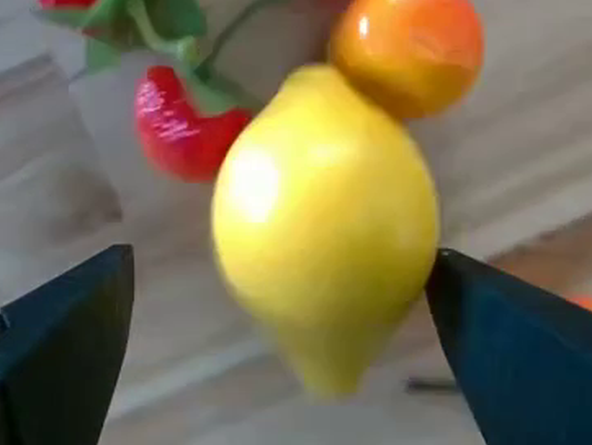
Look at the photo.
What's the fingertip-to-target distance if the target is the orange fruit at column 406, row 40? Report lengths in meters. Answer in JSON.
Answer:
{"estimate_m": 0.052}
